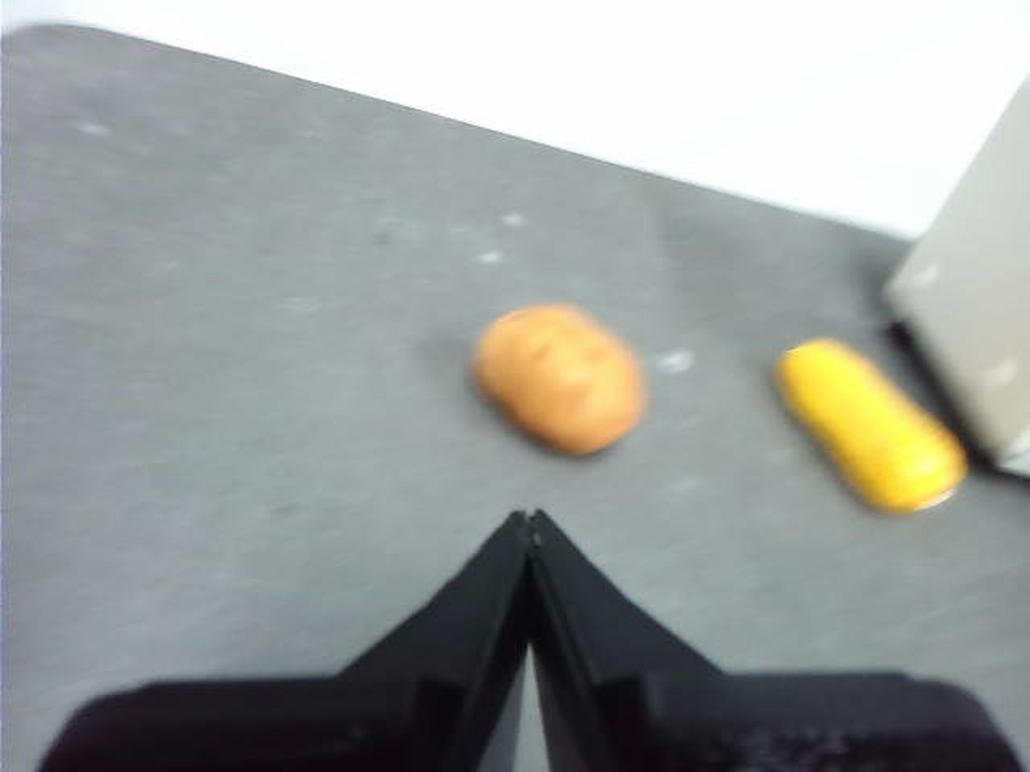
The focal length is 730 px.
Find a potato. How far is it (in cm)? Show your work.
Location: (562, 378)
Opposite edges: (492, 325), (632, 430)
Size in the image = √((632 - 492)² + (430 - 325)²) = 175 px
Actual size ≈ 8.9 cm
Depth = focal length · actual size / size in the image = 730 · 8.9 / 175 = 37.1 cm
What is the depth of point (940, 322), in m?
0.511
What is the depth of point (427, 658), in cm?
8.2
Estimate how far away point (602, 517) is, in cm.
34.4
